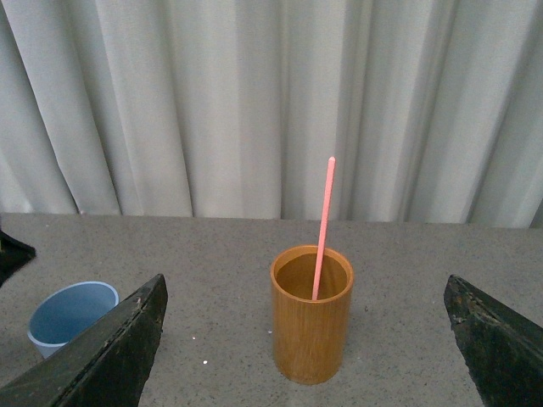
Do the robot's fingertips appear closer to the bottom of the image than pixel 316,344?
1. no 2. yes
1. no
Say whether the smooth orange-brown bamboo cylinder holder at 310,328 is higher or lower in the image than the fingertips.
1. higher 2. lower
2. lower
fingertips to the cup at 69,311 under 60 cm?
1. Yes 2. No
1. Yes
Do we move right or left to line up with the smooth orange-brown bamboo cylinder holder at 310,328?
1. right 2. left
1. right
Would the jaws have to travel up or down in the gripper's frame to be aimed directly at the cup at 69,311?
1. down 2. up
1. down
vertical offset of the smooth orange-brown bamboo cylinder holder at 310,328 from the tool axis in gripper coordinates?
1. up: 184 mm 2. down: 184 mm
2. down: 184 mm
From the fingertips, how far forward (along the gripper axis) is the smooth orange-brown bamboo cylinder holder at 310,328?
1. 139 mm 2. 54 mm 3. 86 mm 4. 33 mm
1. 139 mm
